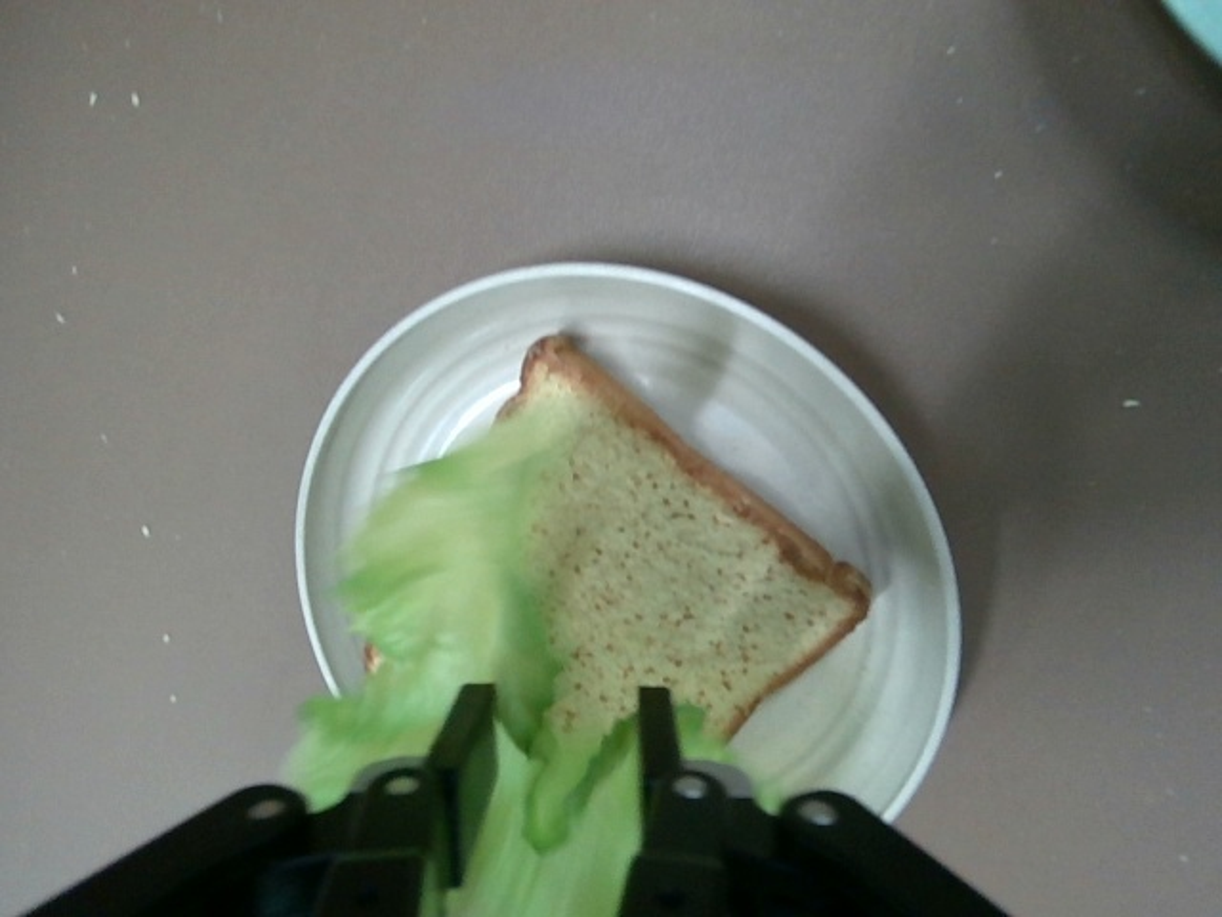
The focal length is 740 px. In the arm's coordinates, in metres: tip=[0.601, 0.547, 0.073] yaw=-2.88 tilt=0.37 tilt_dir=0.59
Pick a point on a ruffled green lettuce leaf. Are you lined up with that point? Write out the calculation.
Ruffled green lettuce leaf: at (451, 574)
Going straight down, the gripper lands at: (632, 638)
Gap right in the picture: about -0.040 m
Gap up in the picture: about 0.025 m
Picture right, in the arm's axes = (cos(yaw), sin(yaw)) = (cos(-2.88), sin(-2.88)) = (-0.966, -0.259)
Picture up, in the arm's axes = (-sin(yaw), cos(yaw)) = (0.259, -0.966)
Move = gap right * picture right + gap up * picture up = -0.040 * (-0.966, -0.259) + 0.025 * (0.259, -0.966) = (0.045, -0.014) m
Goal = tip + move = (0.601, 0.547) + (0.045, -0.014) = (0.646, 0.533) m
Length of the move = sqrt(0.045^2 + (-0.014)^2) = 0.047 m
Lined up (within 0.02 m)? 0.047 >= 0.02, so no
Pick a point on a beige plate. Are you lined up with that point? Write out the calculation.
Beige plate: at (839, 480)
Going straight down, the gripper lands at: (632, 638)
Gap right in the picture: about 0.051 m
Gap up in the picture: about 0.045 m
Picture right, in the arm's axes = (cos(yaw), sin(yaw)) = (cos(-2.88), sin(-2.88)) = (-0.966, -0.259)
Picture up, in the arm's axes = (-sin(yaw), cos(yaw)) = (0.259, -0.966)
Move = gap right * picture right + gap up * picture up = 0.051 * (-0.966, -0.259) + 0.045 * (0.259, -0.966) = (-0.038, -0.057) m
Goal = tip + move = (0.601, 0.547) + (-0.038, -0.057) = (0.563, 0.490) m
Length of the move = sqrt((-0.038)^2 + (-0.057)^2) = 0.069 m
Lined up (within 0.02 m)? 0.069 >= 0.02, so no
